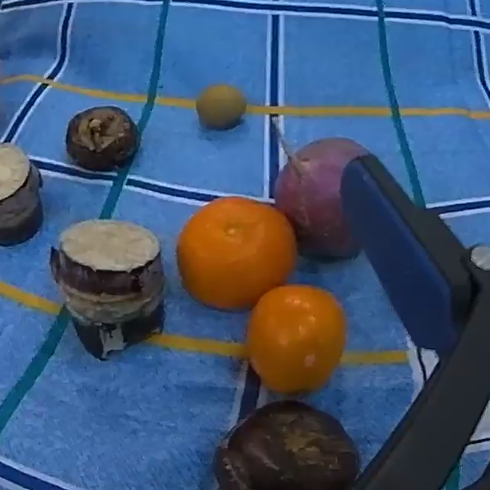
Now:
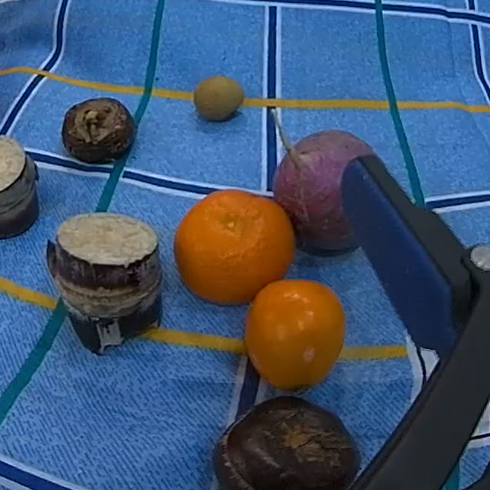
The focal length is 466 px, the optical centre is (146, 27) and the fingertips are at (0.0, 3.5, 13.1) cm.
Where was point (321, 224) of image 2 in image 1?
[323, 231]
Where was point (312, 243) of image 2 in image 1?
[314, 249]
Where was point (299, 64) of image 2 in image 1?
[301, 72]
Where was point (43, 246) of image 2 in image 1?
[47, 253]
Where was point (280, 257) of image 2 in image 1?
[281, 263]
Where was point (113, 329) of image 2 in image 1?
[116, 334]
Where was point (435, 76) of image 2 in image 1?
[437, 83]
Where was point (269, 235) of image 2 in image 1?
[270, 241]
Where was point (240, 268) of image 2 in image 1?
[241, 274]
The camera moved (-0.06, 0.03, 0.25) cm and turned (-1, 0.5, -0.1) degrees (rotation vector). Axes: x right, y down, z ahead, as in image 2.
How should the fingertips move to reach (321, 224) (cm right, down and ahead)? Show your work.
Match in image 1: (323, 231)
Lens distortion: too large to triangulate
Depth by eye ≈ 15.8 cm
Right of the camera ≈ 6.7 cm
Down from the camera ≈ 7.6 cm
From the fingertips = (right, down, depth) - fingertips = (6.7, 7.6, 15.8) - (0.0, 3.5, 13.1) = (6.7, 4.1, 2.7) cm
If I closed now, would that point be between the fingertips? no
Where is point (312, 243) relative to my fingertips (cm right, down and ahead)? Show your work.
Match in image 1: (314, 249)
Lens distortion: too large to triangulate
Depth by eye ≈ 16.4 cm
Right of the camera ≈ 6.7 cm
Down from the camera ≈ 8.7 cm
From the fingertips = (right, down, depth) - fingertips = (6.7, 8.7, 16.4) - (0.0, 3.5, 13.1) = (6.7, 5.2, 3.3) cm
If I closed now, would that point be between the fingertips? no
